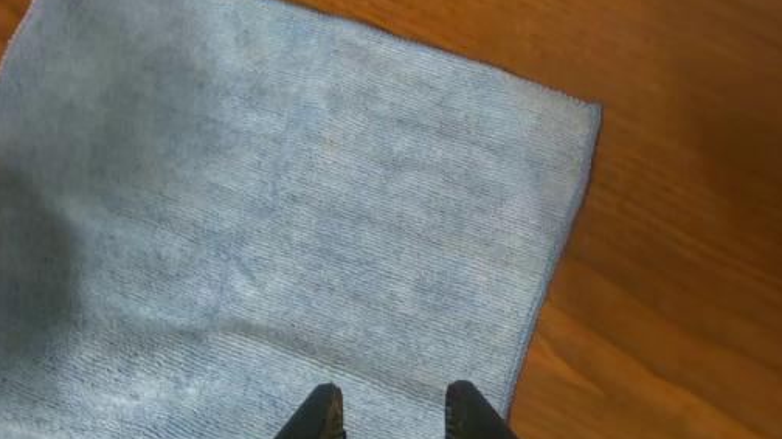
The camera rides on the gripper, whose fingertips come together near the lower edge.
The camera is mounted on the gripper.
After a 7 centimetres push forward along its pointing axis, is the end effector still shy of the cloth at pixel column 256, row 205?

Yes.

